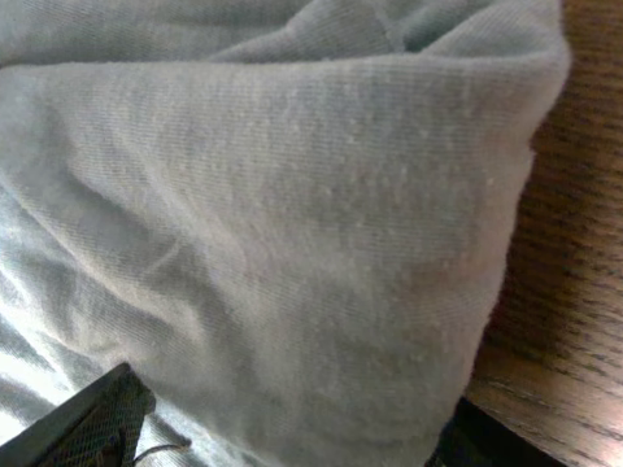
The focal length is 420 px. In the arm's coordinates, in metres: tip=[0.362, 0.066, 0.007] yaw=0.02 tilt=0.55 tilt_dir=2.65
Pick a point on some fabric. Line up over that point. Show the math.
Fabric: at (249, 160)
Going straight down, the gripper lands at: (266, 386)
Error right in the image ≈ 0.002 m
Error up in the image ≈ 0.050 m
Image right, in the arm's axes = (cos(yaw), sin(yaw)) = (cos(0.02), sin(0.02)) = (1.000, 0.020)
Image up, in the arm's axes = (-sin(yaw), cos(yaw)) = (-0.020, 1.000)
Move = error right × image right + error up × image up = 0.002 × (1.000, 0.020) + 0.050 × (-0.020, 1.000) = (0.001, 0.050) m
New position = tip + move = (0.362, 0.066) + (0.001, 0.050) = (0.363, 0.116) m
Distance to move = √(0.001² + 0.050²) = 0.050 m
Lined up to begin with (within 0.02 m)? 0.050 ≥ 0.02, so no
